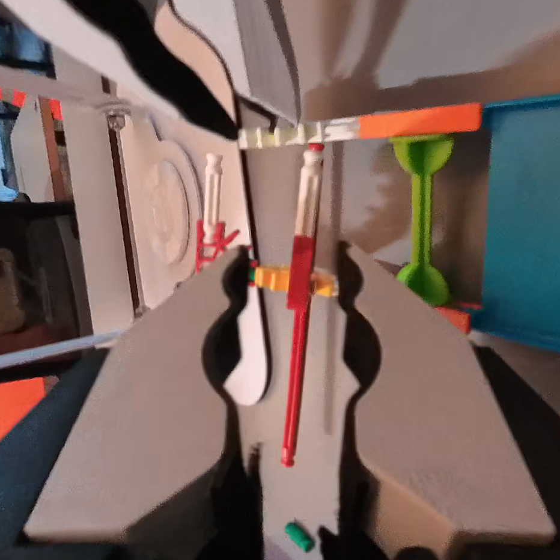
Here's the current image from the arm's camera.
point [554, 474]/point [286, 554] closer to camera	Point [554, 474].
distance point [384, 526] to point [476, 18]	12.9 centimetres.
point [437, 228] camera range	15.0 centimetres.
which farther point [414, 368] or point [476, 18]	Point [476, 18].
